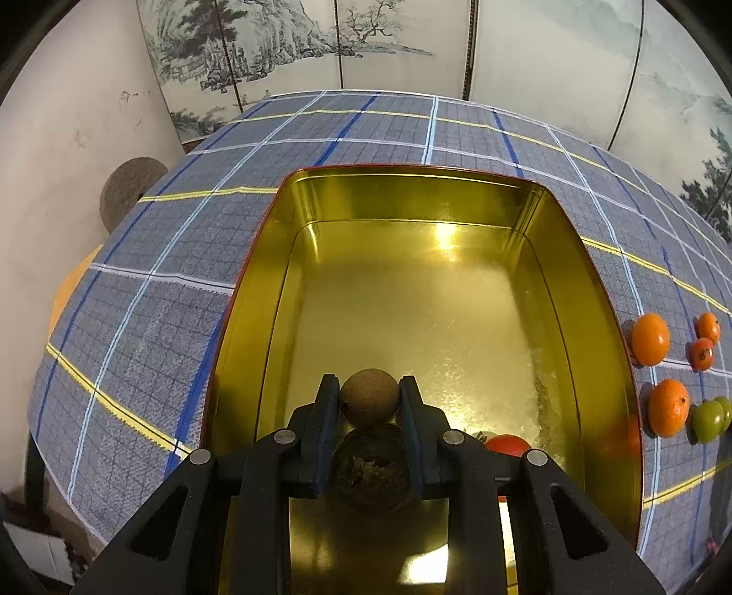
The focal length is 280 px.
farther from lens, the red fruit at pixel x=507, y=445 or the surface at x=360, y=149:
the surface at x=360, y=149
viewer distance to the small brown fruit at pixel x=369, y=397:
10.7 cm
distance from camera to the dark fruit at pixel x=369, y=466:
9.3 cm
closer to viewer the surface at x=130, y=340 vs the gold tin at pixel x=590, y=293:
the gold tin at pixel x=590, y=293
measured depth of the surface at x=208, y=452:
6.7 cm
the surface at x=374, y=484 camera distance:
9.1 cm
d(the surface at x=208, y=452, the red fruit at pixel x=507, y=445):
11.4 cm
3D distance between the small brown fruit at pixel x=369, y=397 and the gold tin at pixel x=590, y=293:
12.7 cm
